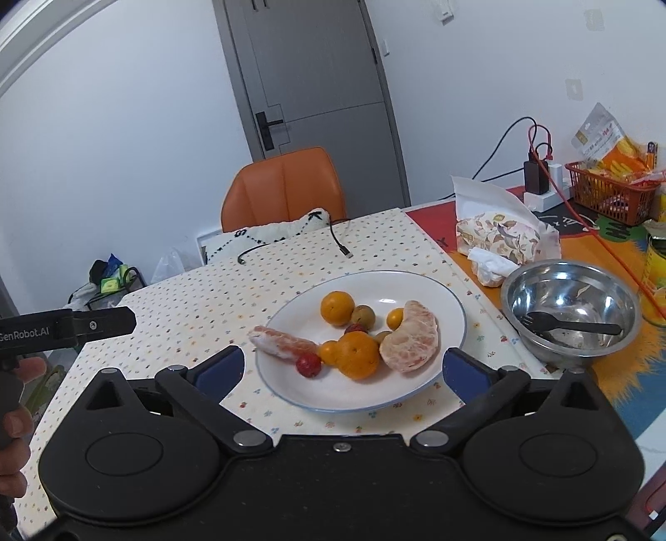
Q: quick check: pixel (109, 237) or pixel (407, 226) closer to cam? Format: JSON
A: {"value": "pixel (407, 226)"}
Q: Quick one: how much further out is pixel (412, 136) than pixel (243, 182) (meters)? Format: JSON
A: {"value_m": 0.51}
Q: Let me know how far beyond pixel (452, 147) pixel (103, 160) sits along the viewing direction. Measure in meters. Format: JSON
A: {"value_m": 0.23}
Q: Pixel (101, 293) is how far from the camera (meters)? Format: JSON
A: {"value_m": 1.57}
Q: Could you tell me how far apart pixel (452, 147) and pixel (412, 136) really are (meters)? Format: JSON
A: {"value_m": 0.43}
